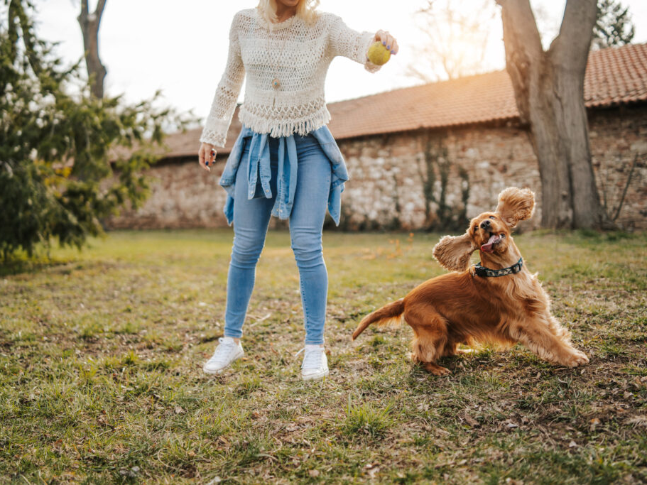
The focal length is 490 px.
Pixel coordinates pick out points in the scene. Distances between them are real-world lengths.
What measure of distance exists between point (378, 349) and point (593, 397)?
1.35 metres

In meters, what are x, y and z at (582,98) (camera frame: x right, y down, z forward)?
(4.65, -2.59, 8.84)

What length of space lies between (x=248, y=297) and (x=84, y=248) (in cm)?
1002

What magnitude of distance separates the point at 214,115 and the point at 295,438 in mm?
1956

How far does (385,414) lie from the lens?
7.43 feet

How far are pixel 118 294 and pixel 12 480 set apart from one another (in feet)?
13.2

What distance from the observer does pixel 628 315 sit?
3152 millimetres

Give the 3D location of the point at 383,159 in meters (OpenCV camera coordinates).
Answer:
(1.91, -2.66, 15.76)

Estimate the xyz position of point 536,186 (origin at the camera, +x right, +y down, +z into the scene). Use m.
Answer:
(5.64, -1.49, 13.05)

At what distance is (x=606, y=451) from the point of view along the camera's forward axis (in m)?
1.79

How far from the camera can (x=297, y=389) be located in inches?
106

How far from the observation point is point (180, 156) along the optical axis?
20.8 m

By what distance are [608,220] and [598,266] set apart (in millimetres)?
4635

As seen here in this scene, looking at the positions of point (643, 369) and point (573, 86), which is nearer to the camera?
point (643, 369)

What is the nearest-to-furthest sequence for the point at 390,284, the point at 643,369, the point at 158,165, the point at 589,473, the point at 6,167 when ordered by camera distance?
1. the point at 589,473
2. the point at 643,369
3. the point at 390,284
4. the point at 6,167
5. the point at 158,165

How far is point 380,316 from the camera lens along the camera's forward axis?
9.33ft

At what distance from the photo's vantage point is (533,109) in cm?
896

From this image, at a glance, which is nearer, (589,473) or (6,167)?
(589,473)

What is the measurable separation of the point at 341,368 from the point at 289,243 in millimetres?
9963

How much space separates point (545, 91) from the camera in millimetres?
8847

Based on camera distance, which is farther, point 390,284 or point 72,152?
point 72,152

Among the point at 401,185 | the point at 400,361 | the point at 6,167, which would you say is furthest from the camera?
the point at 401,185

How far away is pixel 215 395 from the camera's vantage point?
2.75 metres
